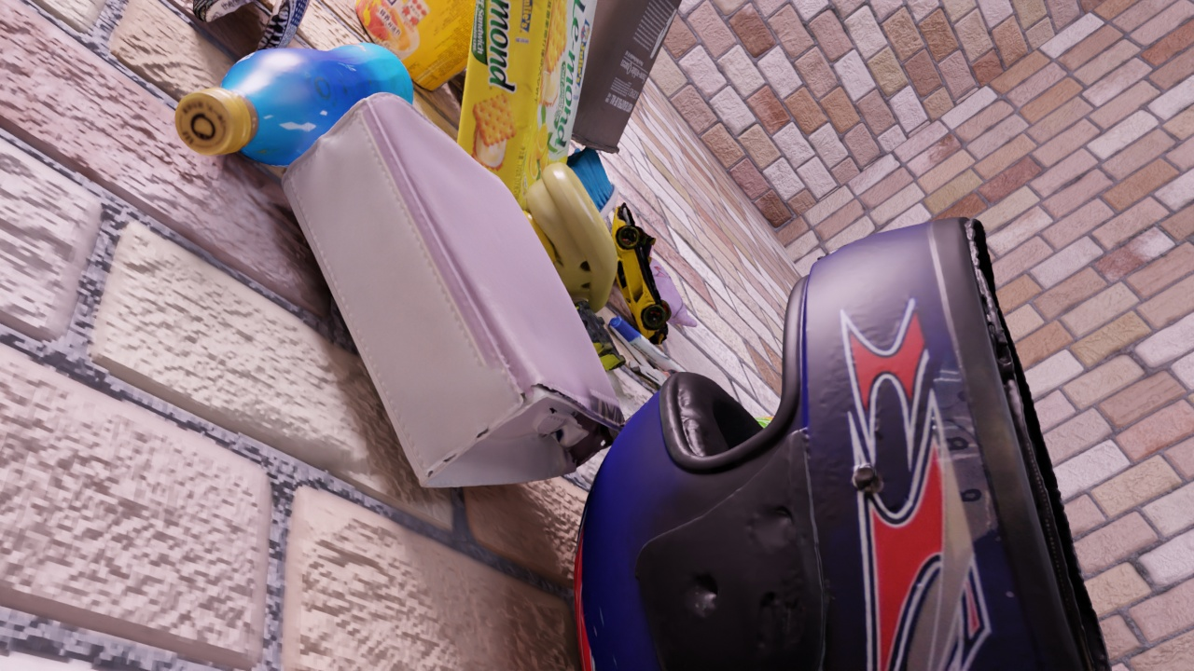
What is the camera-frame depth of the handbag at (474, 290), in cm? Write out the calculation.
Opposite edges: (360, 101), (536, 481)
Real size across the view ≈ 23.3 cm
Apparent size = sqrt((536 - 360)^2 + (481 - 101)^2) = 419 px
Focal length ≈ 860 px
Depth = focal length * real size / apparent size = 860 * 23.3 / 419 = 47.8 cm
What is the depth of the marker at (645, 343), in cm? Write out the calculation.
Opposite edges: (611, 318), (675, 371)
Real size across the view ≈ 8.6 cm
Apparent size = sqrt((675 - 611)^2 + (371 - 318)^2) = 83 px
Depth = focal length * real size / apparent size = 860 * 8.6 / 83 = 89.1 cm
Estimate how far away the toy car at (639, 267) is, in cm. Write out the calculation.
Opposite edges: (622, 202), (654, 344)
Real size across the view ≈ 15.3 cm
Apparent size = sqrt((654 - 622)^2 + (344 - 202)^2) = 146 px
Depth = focal length * real size / apparent size = 860 * 15.3 / 146 = 90.1 cm
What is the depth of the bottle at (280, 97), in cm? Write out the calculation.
Opposite edges: (190, 148), (387, 49)
Real size across the view ≈ 12.9 cm
Apparent size = sqrt((387 - 190)^2 + (148 - 49)^2) = 220 px
Depth = focal length * real size / apparent size = 860 * 12.9 / 220 = 50.4 cm
